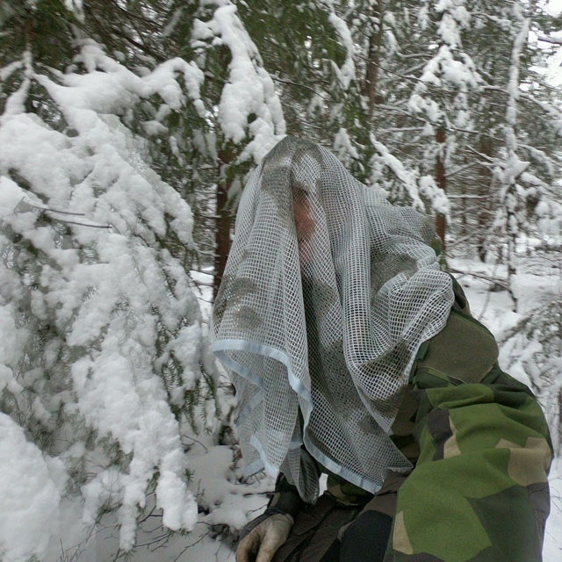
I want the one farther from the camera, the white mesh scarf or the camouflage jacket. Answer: the white mesh scarf
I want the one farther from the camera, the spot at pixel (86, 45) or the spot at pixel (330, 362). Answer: the spot at pixel (86, 45)
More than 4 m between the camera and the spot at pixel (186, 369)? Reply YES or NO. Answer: NO
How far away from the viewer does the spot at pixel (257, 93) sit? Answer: 1.91 m
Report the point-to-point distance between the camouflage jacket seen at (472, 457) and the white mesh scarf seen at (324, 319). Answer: 0.43 m
